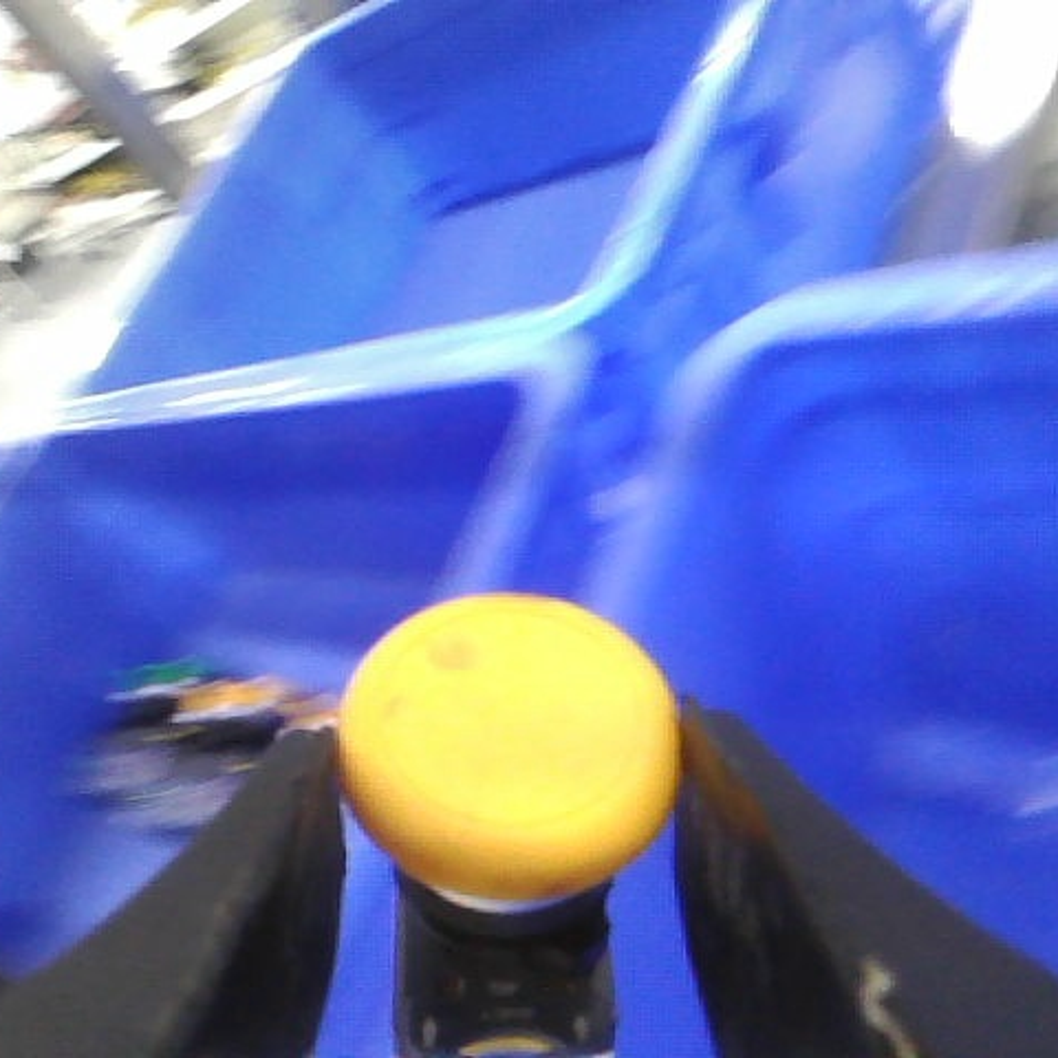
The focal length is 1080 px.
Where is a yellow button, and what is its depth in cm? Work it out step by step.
Position in the image: (508, 726)
Edge pixels: (340, 748), (677, 748)
Size in pixels = 677 - 340 = 337 px
Actual size ~ 3.3 cm
Distance = focal length * actual size / size in pixels = 1080 * 3.3 / 337 = 10.6 cm
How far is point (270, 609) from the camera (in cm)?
66.0
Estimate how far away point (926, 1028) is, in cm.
6.2
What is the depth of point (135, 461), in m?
0.588
